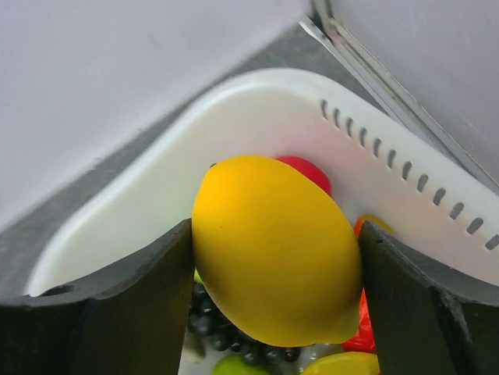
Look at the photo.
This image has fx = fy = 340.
How far away from the viewer does the yellow lemon @ (276, 249) sit?
Answer:
5 inches.
Is the yellow lemon @ (276, 249) more than 3 inches in width?
Answer:
Nope.
From this vantage point, how far off is the white basket @ (278, 112)?
Answer:
10 inches.
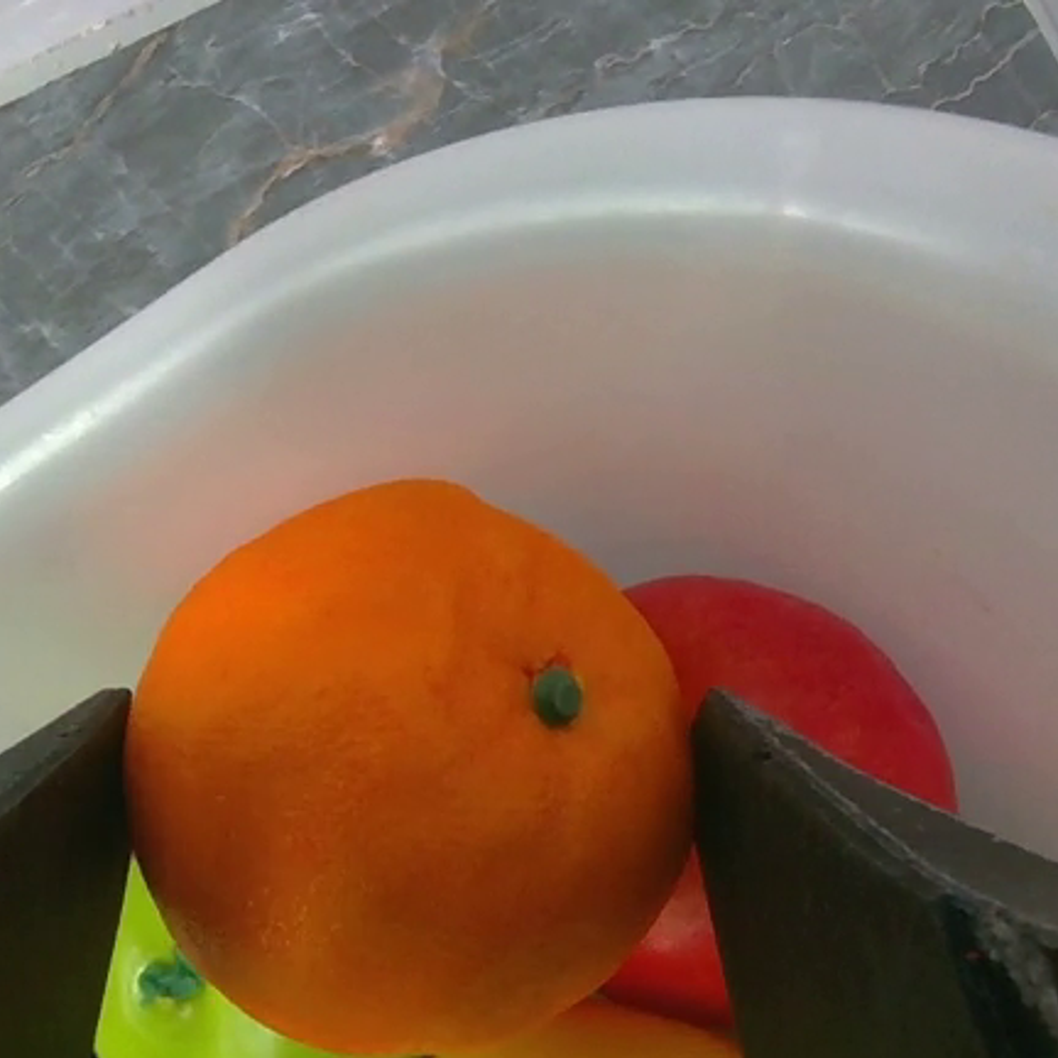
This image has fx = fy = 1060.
How far away from the viewer does the orange @ (412, 733) sit?
Answer:
4 inches.
Is the orange @ (412, 733) more than 1 inch in width?
Answer:
Yep.
